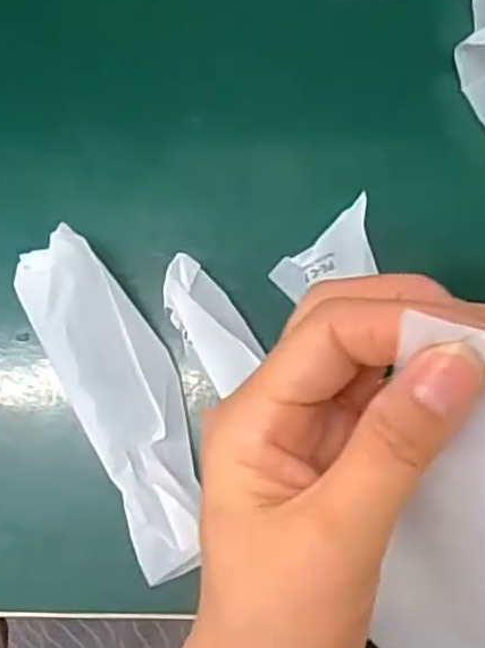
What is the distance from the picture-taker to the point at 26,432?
32.6 centimetres

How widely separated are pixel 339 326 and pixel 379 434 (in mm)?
28

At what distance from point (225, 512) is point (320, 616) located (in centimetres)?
3.4

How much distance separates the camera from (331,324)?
0.601ft

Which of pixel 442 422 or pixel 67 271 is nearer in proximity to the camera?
pixel 442 422

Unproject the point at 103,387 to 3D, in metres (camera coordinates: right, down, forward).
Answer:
(-0.056, 0.026, 0.295)

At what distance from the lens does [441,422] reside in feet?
0.569

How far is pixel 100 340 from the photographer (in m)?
0.295

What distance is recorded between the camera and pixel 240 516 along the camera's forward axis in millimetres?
178

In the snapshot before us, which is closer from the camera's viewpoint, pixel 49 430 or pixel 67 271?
pixel 67 271

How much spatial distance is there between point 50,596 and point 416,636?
0.536 ft

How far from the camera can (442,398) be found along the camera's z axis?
173 millimetres

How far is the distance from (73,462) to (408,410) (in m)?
0.195

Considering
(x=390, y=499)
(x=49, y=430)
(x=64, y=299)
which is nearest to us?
(x=390, y=499)

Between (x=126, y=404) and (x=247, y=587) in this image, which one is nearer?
(x=247, y=587)

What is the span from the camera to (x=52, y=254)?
0.958 feet

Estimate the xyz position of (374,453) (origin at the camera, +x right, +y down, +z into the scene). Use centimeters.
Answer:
(3.1, 3.1, 17.2)

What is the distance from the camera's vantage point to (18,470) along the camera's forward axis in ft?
1.071

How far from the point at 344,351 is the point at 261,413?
0.026 metres

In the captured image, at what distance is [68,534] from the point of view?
322 mm

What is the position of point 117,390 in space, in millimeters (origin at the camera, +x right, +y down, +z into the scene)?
(-51, 27, 295)

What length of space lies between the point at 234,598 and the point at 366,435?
52mm

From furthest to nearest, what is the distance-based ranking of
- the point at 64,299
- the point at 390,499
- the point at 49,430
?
the point at 49,430 → the point at 64,299 → the point at 390,499
